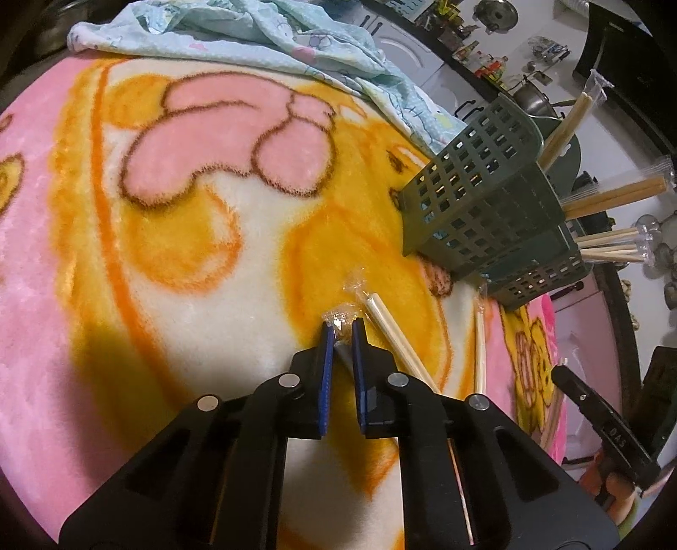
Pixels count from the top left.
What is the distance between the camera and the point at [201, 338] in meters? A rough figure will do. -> roughly 0.09 m
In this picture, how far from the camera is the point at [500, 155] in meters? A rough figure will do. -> roughly 0.12 m
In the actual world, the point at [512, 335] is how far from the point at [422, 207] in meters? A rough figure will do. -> roughly 0.18 m
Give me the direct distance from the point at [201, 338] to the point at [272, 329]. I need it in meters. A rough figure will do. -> roughly 0.03 m
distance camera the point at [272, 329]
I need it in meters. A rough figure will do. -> roughly 0.11 m
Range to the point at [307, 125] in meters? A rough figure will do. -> roughly 0.18 m
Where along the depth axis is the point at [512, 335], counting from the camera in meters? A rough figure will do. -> roughly 0.23 m
